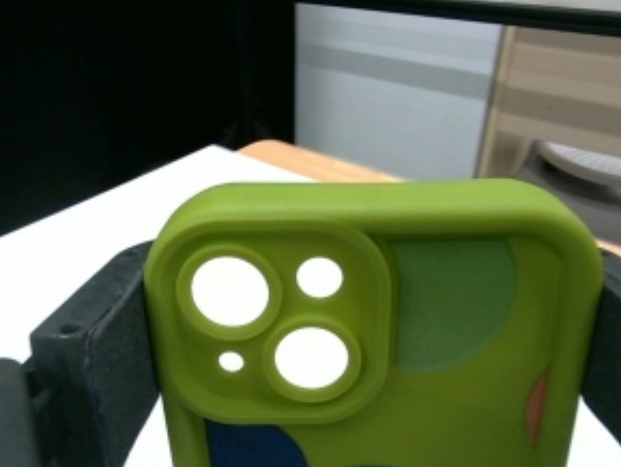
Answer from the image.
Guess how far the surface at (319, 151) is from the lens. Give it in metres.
1.89
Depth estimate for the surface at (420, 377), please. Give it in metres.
0.08
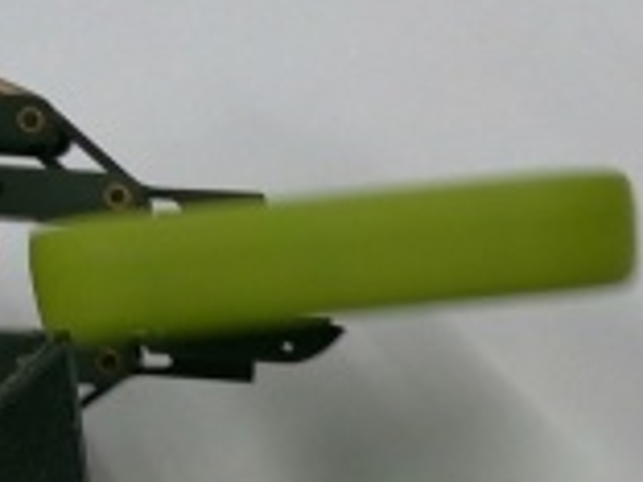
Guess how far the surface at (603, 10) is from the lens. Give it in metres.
0.36
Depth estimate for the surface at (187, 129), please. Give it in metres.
0.37
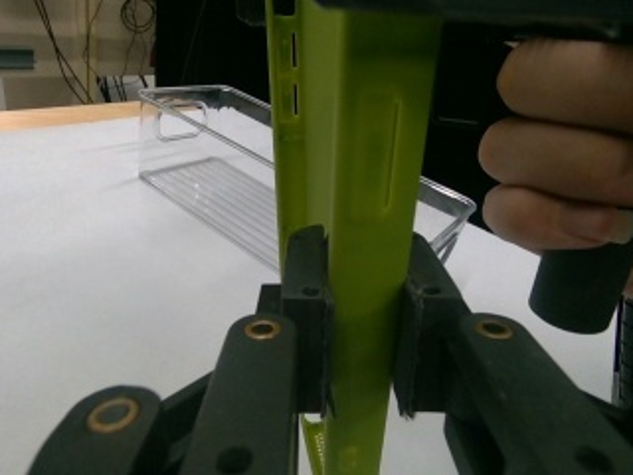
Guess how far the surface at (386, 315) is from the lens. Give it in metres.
0.08
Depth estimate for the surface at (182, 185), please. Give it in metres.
0.37
